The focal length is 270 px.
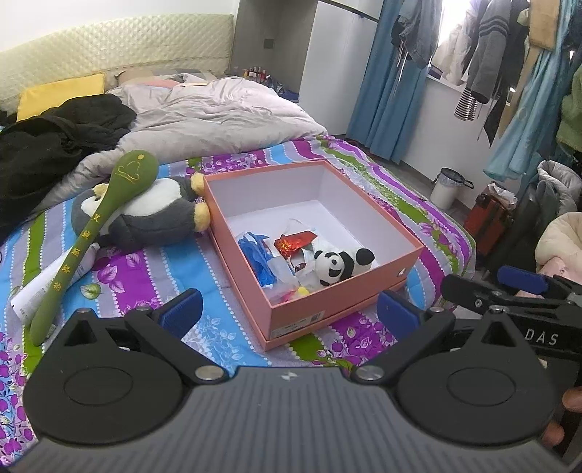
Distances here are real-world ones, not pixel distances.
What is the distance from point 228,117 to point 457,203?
2.00 meters

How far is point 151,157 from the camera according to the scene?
49.7 cm

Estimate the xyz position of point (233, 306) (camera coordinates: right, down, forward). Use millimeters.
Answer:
(-98, 132, 445)

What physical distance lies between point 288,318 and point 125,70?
1.93 m

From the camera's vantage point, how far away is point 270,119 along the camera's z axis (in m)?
1.04

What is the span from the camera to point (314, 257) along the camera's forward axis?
515 millimetres

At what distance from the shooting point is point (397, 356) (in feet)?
0.21

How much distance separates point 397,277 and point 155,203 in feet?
1.55

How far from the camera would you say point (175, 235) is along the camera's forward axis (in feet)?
1.56

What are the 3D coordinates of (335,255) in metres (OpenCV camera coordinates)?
(0.078, 0.047, 0.467)

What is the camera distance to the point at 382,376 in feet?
0.19

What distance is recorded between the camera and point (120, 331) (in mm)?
76

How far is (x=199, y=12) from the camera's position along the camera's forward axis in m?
1.45

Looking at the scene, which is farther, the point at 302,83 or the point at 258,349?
the point at 302,83

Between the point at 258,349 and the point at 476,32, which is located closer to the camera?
the point at 258,349

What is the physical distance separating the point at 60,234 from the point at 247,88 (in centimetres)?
116.9

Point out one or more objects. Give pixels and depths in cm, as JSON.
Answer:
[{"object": "small panda plush", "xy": [342, 264], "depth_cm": 46.2}, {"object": "grey-and-white penguin plush", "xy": [153, 215], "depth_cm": 46.2}, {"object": "orange box", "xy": [327, 298], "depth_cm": 37.5}, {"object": "long green massage hammer", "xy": [91, 226], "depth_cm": 40.1}, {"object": "blue wrapper", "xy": [256, 255], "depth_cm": 47.6}, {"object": "red foil packet", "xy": [295, 242], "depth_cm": 56.1}]

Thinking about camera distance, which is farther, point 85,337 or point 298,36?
point 298,36
